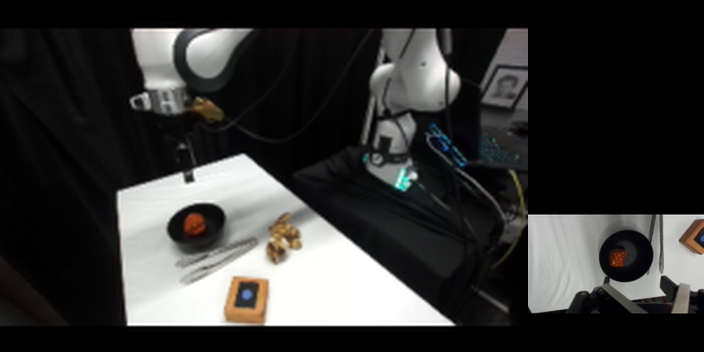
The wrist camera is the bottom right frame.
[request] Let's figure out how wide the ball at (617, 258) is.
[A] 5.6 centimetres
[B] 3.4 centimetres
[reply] A
